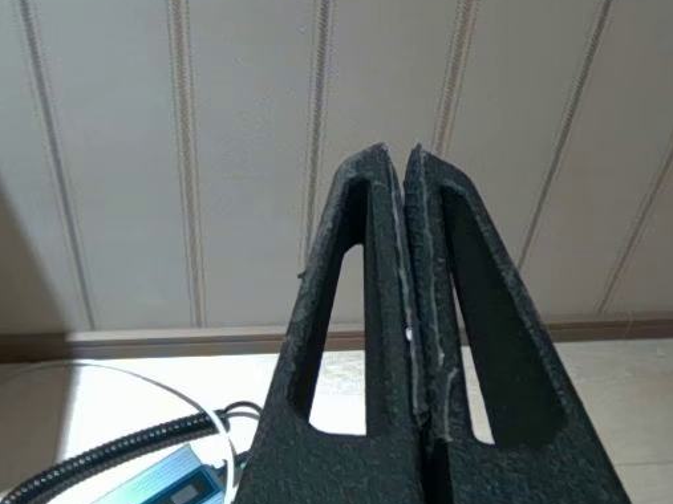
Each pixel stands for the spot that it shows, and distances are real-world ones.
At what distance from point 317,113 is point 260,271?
0.559 feet

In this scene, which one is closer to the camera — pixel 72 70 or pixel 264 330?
pixel 72 70

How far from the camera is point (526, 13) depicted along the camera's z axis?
1.731ft

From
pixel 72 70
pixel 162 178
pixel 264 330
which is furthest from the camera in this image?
pixel 264 330

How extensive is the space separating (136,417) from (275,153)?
0.906ft

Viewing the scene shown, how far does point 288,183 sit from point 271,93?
0.08 metres

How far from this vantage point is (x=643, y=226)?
67.8 centimetres

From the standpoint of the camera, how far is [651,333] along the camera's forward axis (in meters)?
0.78

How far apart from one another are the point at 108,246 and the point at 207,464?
0.608ft

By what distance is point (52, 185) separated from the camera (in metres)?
0.61

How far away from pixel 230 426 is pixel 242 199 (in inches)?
7.93

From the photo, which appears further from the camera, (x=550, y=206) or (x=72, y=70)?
(x=550, y=206)

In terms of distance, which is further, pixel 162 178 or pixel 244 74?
pixel 162 178

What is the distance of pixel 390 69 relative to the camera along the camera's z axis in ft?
1.82

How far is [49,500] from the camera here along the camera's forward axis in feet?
2.14

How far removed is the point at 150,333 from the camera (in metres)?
0.75

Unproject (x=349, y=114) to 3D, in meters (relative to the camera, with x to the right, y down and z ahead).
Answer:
(0.009, -0.094, 0.581)

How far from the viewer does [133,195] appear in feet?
2.06

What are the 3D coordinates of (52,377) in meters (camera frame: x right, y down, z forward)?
(-0.250, 0.110, 0.755)

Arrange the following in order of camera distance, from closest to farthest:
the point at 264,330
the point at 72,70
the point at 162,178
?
1. the point at 72,70
2. the point at 162,178
3. the point at 264,330

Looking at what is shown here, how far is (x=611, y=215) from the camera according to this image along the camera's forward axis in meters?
0.67

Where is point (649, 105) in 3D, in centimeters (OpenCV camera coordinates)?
(21.5, -10.1, 58.6)

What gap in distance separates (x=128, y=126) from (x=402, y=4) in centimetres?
20.3
